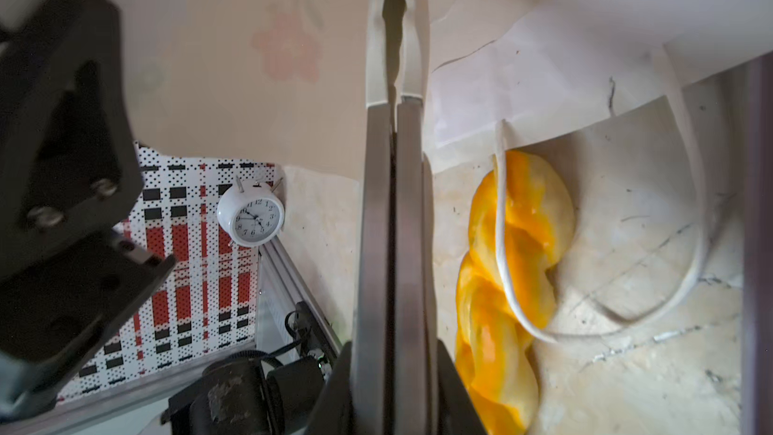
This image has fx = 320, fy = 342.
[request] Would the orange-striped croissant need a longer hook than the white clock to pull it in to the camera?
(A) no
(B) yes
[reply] (A)
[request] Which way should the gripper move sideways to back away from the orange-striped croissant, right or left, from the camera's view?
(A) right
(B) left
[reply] (B)
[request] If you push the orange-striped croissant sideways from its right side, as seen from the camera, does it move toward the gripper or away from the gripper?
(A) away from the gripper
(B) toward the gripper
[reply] (B)
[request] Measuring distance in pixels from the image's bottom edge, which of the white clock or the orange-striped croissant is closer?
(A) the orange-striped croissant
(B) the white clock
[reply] (A)
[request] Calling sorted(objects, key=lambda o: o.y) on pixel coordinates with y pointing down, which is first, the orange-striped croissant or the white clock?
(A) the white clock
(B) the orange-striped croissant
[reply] (A)
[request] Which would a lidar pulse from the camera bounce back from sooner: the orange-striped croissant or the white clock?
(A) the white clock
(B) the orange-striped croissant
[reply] (B)
